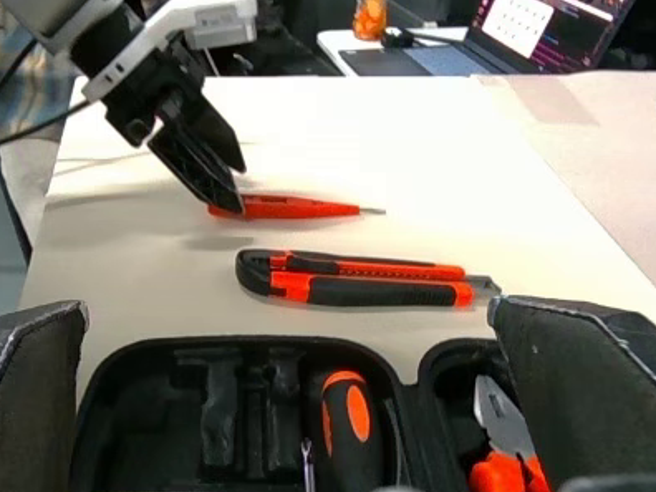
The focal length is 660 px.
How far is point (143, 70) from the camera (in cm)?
36.7
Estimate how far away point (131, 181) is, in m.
0.472
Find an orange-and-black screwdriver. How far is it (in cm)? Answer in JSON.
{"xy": [355, 444], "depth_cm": 26.5}
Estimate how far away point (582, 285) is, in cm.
38.8
